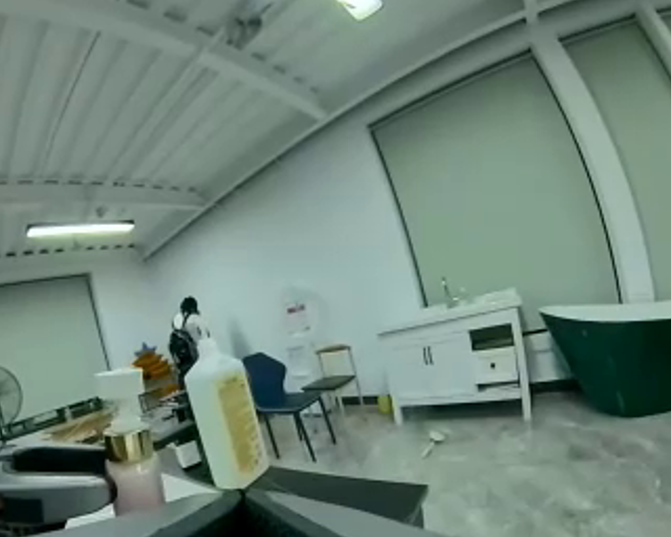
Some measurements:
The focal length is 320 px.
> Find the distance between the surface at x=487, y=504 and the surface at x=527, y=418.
95cm
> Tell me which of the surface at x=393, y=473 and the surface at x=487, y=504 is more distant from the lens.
The surface at x=393, y=473
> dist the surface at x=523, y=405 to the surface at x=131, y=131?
368cm
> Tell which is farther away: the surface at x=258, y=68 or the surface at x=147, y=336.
The surface at x=147, y=336
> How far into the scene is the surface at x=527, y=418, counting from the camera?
197cm
